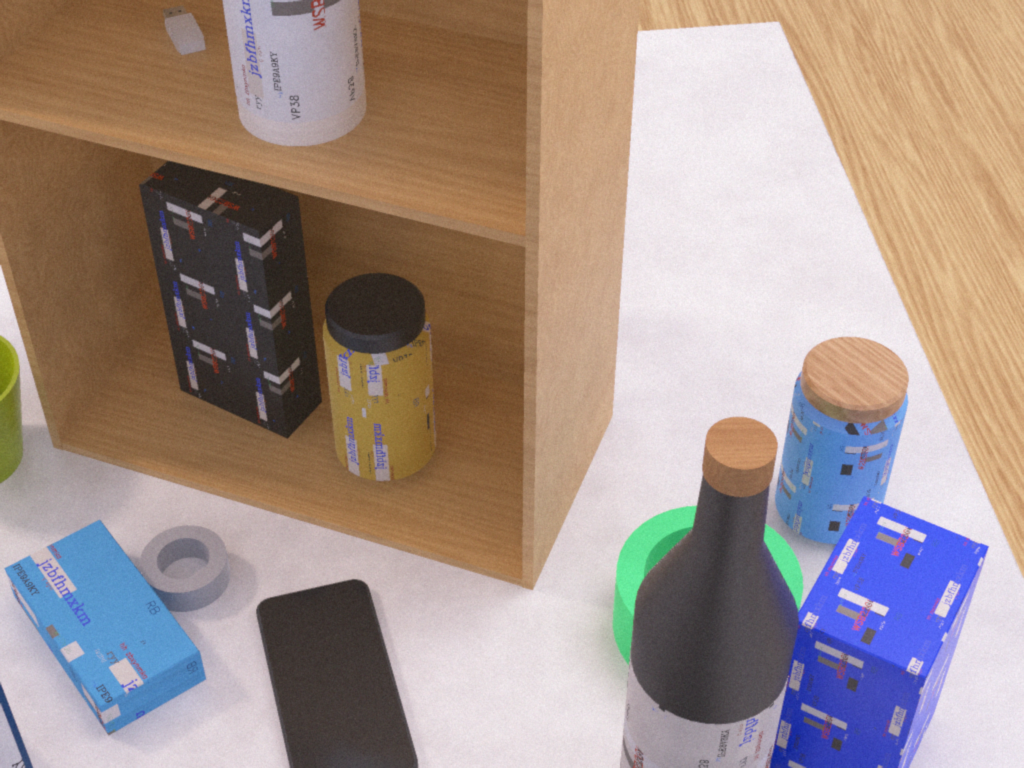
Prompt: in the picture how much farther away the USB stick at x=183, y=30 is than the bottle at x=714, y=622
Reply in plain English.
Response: It's 7.8 in farther away.

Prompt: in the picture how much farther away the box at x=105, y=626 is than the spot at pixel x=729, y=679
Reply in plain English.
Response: It's 8.4 in farther away.

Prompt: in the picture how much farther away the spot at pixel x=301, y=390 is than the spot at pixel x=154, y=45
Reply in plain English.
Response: It's 5.9 in farther away.

